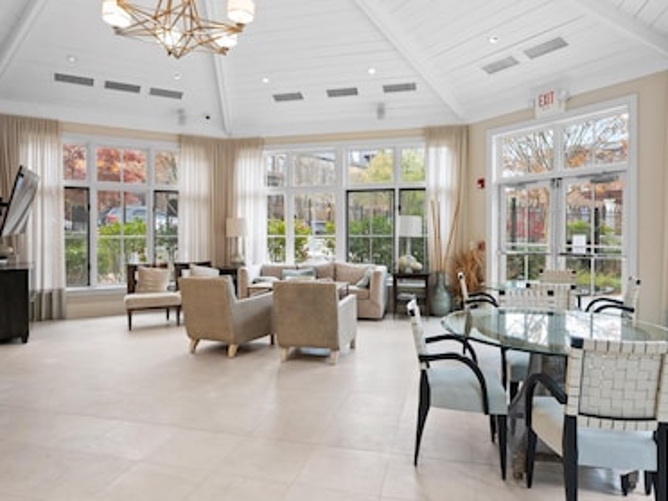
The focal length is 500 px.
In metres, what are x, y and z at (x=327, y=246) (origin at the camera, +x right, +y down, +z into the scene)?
(-0.12, -0.07, 8.41)

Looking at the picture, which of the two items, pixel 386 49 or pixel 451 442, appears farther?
pixel 386 49

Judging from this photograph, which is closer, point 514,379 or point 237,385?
point 514,379

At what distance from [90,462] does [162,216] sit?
5.92 meters

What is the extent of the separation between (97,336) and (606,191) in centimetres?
622

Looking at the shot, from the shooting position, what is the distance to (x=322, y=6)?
594 cm

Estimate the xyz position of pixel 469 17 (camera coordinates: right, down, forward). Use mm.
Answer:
(1486, -2575, 5434)

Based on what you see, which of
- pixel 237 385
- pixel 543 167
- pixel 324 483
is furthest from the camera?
pixel 543 167

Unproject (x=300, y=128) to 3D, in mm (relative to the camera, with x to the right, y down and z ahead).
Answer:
(-568, -2057, 8274)

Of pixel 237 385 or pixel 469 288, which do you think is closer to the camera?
pixel 237 385

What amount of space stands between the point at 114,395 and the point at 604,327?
3.52m

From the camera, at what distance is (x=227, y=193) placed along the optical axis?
848cm

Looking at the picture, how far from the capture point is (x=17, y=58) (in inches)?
248

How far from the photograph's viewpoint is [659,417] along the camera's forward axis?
1984mm

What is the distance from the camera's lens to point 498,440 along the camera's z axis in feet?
9.36

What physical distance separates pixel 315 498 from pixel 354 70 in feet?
19.5

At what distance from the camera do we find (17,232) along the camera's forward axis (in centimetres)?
644

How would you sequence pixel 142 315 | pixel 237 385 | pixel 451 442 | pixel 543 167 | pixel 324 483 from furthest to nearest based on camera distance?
pixel 142 315
pixel 543 167
pixel 237 385
pixel 451 442
pixel 324 483

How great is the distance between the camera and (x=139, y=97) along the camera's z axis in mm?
7494

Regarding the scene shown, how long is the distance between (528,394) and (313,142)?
644cm

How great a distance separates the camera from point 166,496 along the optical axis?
240 centimetres

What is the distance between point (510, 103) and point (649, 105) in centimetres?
189

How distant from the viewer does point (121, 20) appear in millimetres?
3817
